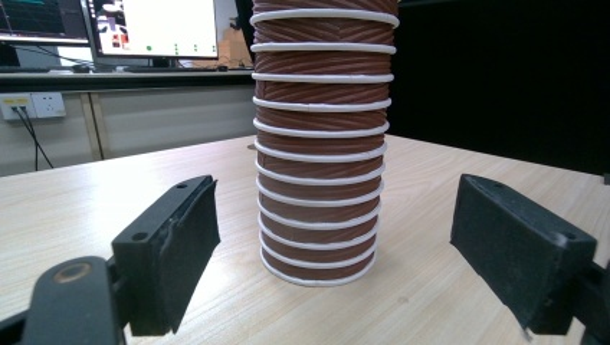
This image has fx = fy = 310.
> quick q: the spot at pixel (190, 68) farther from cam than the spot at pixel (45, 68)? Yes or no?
Yes
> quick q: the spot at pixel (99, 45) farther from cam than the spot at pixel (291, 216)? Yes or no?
Yes
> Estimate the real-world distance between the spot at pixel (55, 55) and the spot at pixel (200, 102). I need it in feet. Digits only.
2.2
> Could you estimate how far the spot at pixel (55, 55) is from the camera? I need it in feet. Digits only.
4.6
